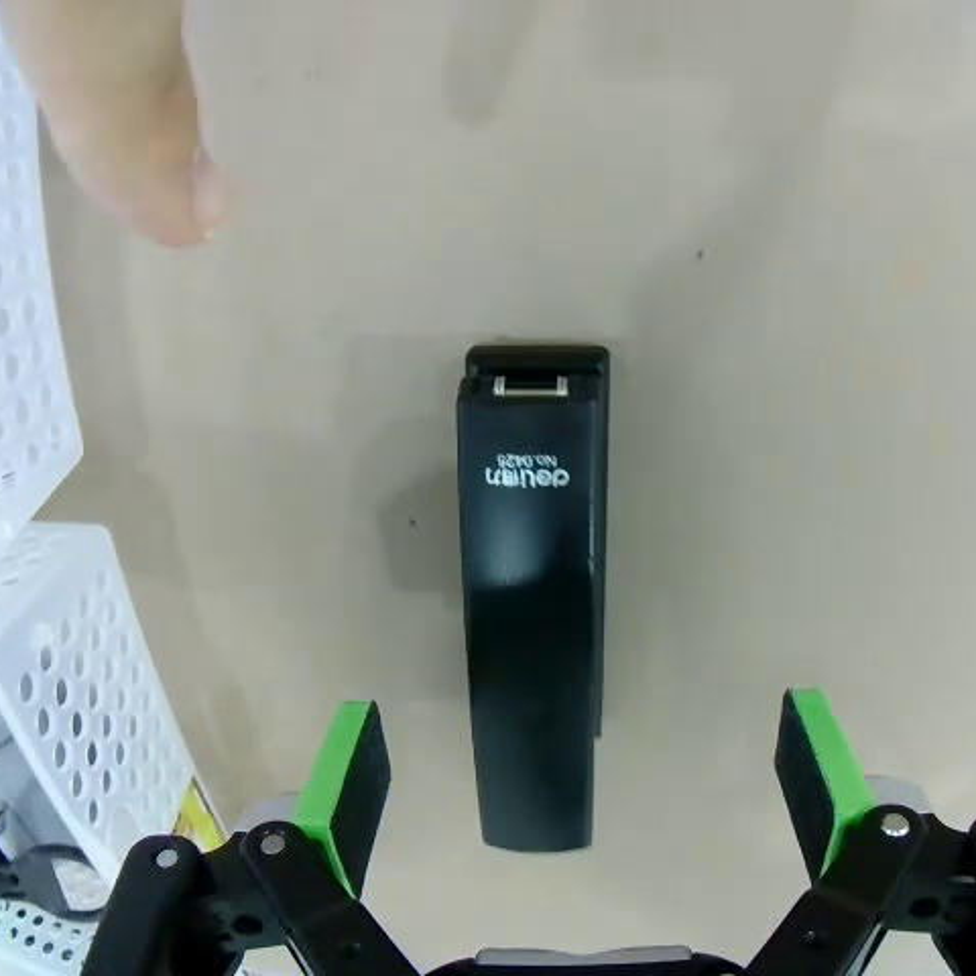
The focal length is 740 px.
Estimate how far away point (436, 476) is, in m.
0.18
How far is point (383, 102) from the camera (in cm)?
14.1
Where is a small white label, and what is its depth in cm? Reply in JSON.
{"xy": [515, 468], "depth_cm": 14.1}
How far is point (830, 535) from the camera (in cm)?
18.8
